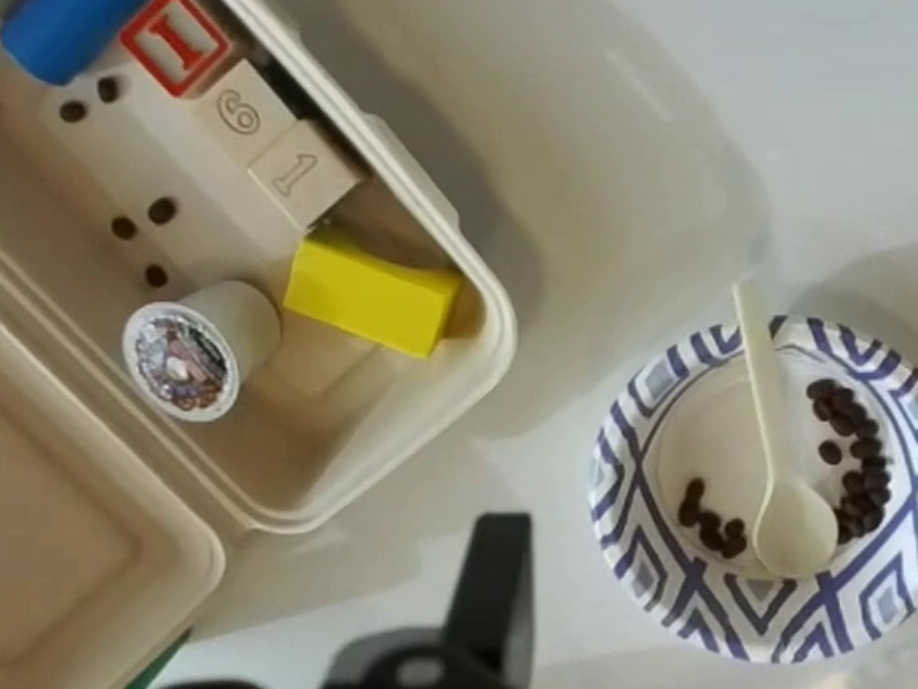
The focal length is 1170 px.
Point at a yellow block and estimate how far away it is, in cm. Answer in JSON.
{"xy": [383, 300], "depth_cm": 45.8}
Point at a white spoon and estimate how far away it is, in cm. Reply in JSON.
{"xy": [794, 539], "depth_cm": 50.0}
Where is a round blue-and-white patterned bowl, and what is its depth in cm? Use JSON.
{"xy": [745, 614], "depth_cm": 50.2}
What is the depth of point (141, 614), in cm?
50.8
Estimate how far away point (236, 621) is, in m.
0.56
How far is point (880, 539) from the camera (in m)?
0.49
